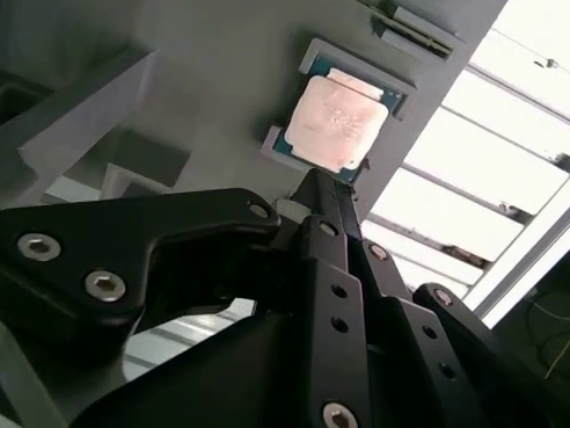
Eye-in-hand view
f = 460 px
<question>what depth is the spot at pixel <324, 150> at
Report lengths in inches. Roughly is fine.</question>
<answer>9</answer>
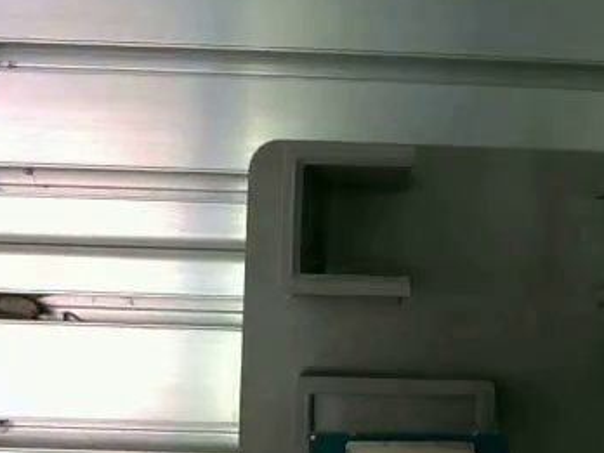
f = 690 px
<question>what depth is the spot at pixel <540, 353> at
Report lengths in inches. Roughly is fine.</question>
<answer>8</answer>
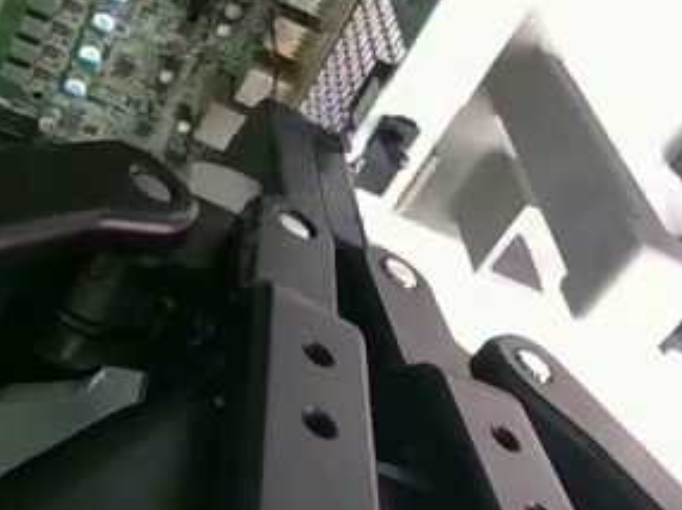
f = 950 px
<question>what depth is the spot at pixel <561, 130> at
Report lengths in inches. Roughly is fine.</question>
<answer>13</answer>
